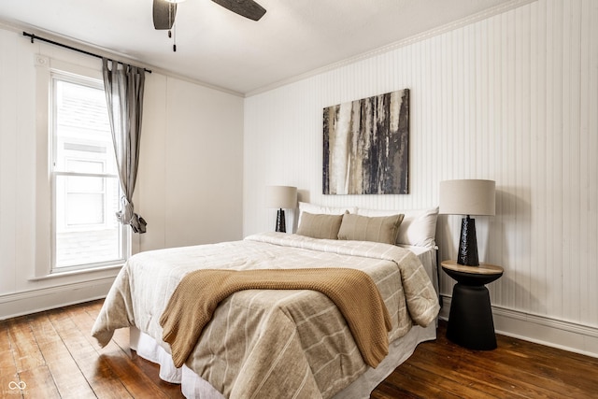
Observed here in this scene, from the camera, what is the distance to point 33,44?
294 centimetres

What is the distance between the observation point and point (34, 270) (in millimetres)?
2975

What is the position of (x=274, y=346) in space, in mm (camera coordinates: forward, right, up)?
(1191, -97, -576)

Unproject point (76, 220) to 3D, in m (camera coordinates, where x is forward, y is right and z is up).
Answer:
(3.28, -2.41, -0.23)

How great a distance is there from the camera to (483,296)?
2297 millimetres

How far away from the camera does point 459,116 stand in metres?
2.79

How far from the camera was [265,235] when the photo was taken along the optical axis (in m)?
3.17

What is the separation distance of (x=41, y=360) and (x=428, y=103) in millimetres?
3765

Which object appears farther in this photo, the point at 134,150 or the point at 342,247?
the point at 134,150

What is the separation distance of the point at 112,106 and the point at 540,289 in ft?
14.6

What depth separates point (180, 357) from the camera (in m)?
1.50

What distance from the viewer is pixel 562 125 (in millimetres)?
2297

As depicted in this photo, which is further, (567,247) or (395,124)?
(395,124)

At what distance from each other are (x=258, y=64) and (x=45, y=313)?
11.4ft

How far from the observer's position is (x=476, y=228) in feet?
8.80

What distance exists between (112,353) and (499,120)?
3.54m

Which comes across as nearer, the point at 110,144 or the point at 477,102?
the point at 477,102

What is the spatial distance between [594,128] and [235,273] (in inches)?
106

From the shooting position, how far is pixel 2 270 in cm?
281

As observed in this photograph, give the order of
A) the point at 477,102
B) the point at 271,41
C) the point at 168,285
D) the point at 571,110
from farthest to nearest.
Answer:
the point at 271,41 → the point at 477,102 → the point at 571,110 → the point at 168,285

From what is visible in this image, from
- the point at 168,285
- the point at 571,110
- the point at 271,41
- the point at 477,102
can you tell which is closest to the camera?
the point at 168,285

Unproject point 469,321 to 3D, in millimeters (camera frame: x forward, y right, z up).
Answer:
(2287, 1286, -923)

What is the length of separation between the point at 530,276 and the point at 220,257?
246 centimetres
